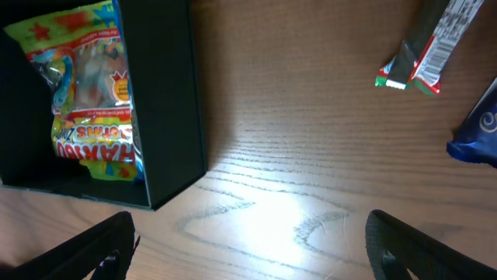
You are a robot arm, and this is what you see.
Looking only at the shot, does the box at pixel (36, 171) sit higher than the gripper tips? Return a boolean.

True

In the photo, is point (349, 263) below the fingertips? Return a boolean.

True

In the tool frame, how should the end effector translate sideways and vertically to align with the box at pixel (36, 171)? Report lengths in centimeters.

Left 23.7 centimeters; down 7.9 centimeters

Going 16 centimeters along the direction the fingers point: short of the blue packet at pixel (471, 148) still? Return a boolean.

False

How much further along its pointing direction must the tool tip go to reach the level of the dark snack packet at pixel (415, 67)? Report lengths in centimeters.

8.8 centimeters

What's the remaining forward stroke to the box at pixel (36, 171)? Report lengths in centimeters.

16.7 centimeters

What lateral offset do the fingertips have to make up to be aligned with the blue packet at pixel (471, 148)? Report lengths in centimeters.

Right 14.4 centimeters

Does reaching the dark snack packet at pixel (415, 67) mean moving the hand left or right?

Right

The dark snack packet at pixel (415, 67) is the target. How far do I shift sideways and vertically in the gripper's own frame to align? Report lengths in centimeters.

Right 10.4 centimeters; up 4.7 centimeters

